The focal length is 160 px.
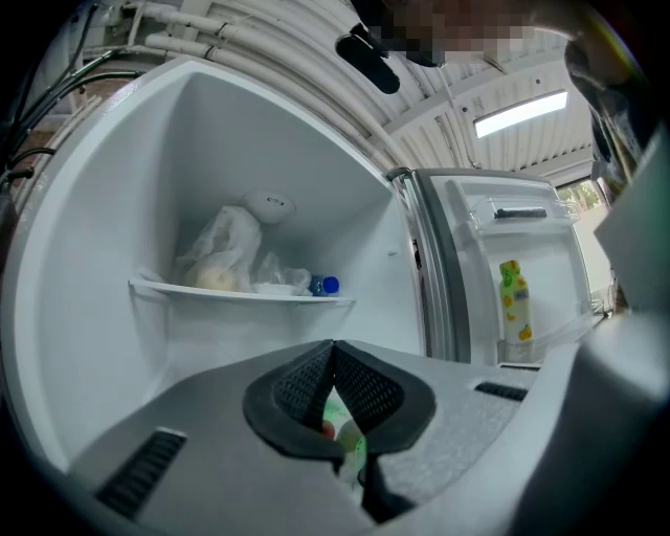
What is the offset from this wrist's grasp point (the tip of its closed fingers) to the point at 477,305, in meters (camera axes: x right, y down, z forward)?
(0.229, 0.009, 0.096)

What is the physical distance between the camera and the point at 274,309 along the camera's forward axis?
0.519 meters

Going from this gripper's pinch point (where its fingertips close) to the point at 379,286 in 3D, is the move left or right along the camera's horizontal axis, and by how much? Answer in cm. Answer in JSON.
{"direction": "right", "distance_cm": 9.0}

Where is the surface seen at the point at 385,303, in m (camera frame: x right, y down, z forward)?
(0.109, 0.076, 0.325)

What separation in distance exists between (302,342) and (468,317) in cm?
48.7

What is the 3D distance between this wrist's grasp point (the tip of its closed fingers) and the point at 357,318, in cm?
27.2

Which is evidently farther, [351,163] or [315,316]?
[315,316]

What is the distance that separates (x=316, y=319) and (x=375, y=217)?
342 mm

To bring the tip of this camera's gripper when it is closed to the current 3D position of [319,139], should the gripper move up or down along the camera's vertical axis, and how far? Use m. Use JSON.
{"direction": "up", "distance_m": 0.254}

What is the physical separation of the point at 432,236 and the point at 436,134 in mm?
2040

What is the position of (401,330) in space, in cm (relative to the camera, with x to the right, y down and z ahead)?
(13.3, 12.6, 29.2)

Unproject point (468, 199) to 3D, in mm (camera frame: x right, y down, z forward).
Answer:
(264, -135, 244)

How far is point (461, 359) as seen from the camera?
200mm

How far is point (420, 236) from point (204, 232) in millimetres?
453

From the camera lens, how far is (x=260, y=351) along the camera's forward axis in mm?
443

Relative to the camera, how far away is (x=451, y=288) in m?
0.234

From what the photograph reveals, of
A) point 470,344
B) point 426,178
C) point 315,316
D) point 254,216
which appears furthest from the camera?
point 315,316

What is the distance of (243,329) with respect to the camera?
43.0 centimetres

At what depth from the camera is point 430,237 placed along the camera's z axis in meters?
0.278

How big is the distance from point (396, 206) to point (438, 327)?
0.265 m

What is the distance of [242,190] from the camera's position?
10.92 inches

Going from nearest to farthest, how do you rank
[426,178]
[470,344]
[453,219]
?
[470,344] < [453,219] < [426,178]

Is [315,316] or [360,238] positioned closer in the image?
[360,238]

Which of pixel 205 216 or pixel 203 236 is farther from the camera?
pixel 205 216

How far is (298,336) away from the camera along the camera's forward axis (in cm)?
52.9

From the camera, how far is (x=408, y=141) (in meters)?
1.440

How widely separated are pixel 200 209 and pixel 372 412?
1.543 feet
